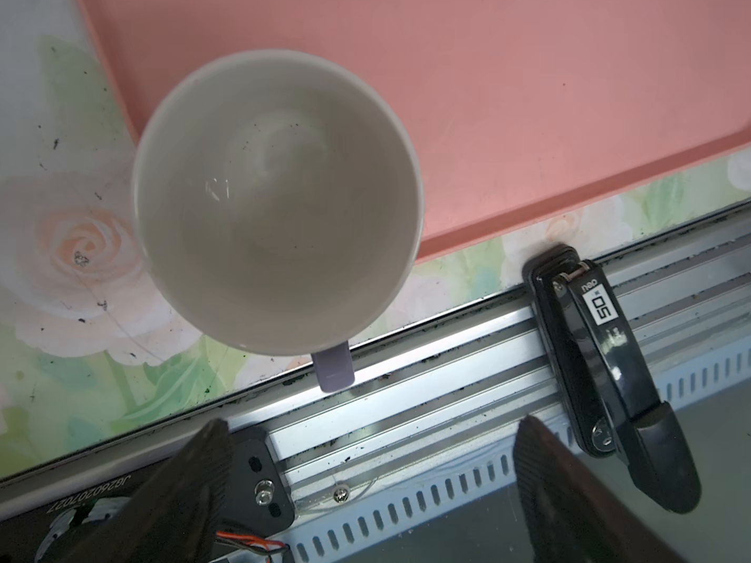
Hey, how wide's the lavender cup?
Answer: My estimate is 0.084 m.
